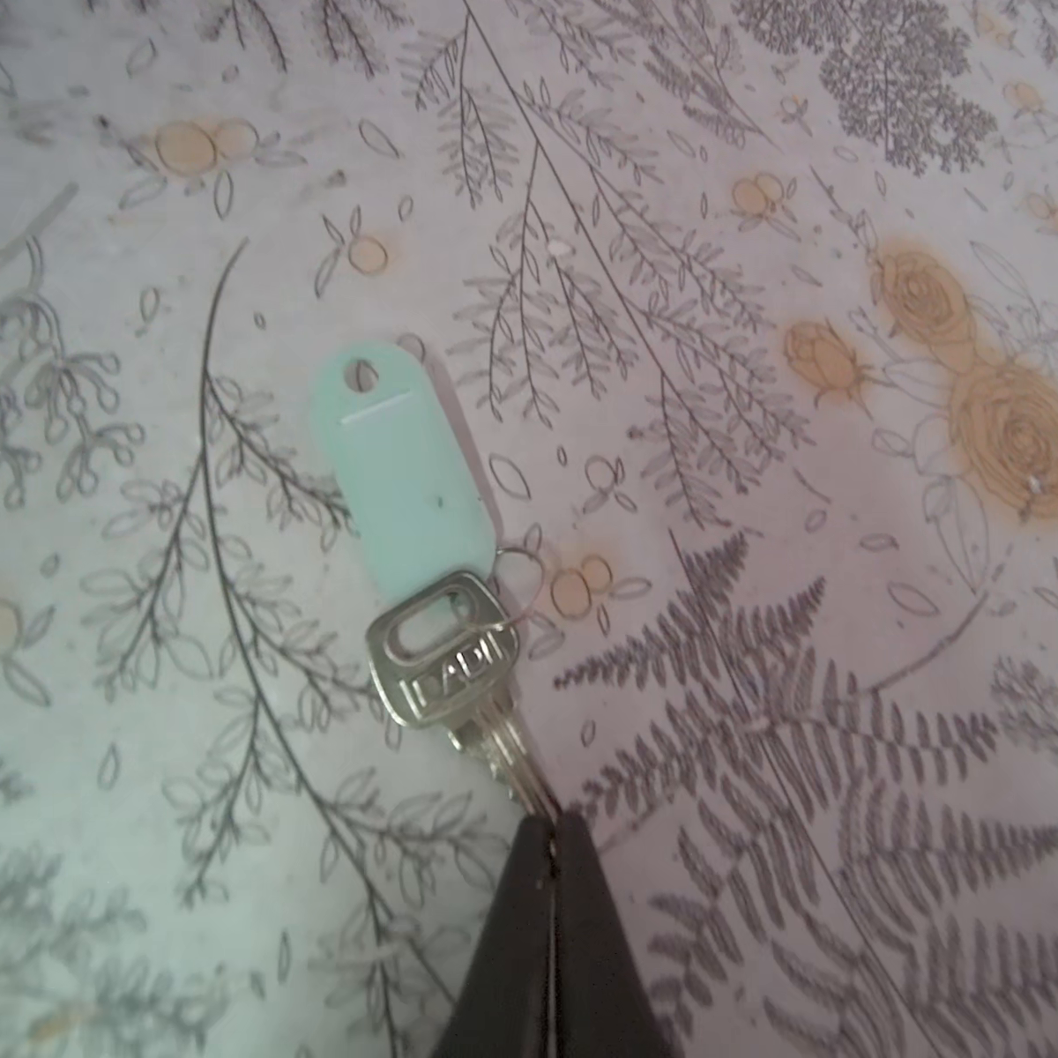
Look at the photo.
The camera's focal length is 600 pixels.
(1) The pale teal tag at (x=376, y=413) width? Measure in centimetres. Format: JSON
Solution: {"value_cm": 2.3}
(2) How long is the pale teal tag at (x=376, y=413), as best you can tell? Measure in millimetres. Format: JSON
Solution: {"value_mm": 47}
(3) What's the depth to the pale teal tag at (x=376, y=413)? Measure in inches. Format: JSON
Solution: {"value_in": 4.5}
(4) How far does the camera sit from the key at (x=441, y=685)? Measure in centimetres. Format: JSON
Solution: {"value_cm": 10.2}
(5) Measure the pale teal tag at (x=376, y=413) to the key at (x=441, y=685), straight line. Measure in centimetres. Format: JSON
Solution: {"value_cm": 5.0}
